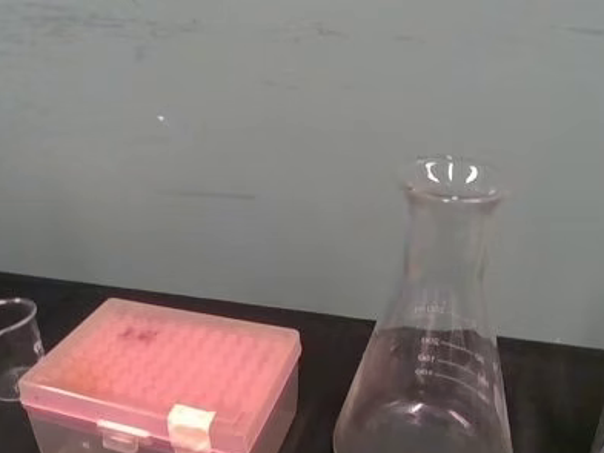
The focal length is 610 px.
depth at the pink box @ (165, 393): 26.6 centimetres
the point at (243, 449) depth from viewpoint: 24.1 centimetres
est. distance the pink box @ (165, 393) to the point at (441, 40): 44.3 centimetres
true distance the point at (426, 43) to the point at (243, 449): 45.4 centimetres
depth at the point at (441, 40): 58.2 centimetres
